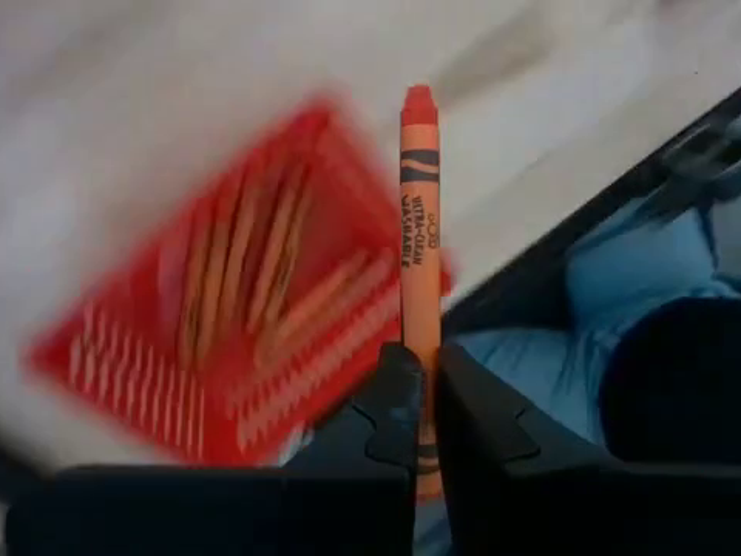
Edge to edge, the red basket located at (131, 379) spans 0.120 meters.
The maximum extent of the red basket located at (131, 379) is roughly 0.176 meters.
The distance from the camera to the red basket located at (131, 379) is 0.240 meters.
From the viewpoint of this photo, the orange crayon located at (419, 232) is 0.099 meters away.
